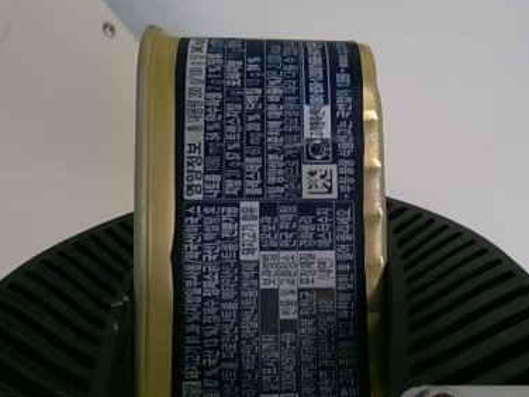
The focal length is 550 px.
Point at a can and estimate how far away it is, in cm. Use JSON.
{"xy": [262, 182], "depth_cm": 10.3}
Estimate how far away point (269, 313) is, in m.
0.10
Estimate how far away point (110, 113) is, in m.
0.51
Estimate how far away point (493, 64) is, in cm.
55.7
